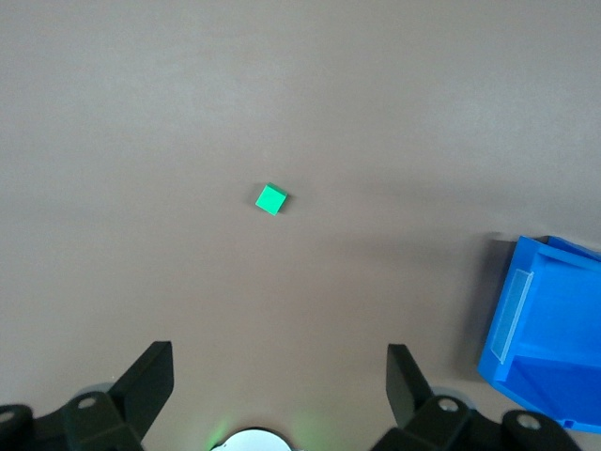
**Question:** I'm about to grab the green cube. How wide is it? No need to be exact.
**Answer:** It's about 36 millimeters across.

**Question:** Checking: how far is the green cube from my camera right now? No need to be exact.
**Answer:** I'd estimate 559 millimeters.

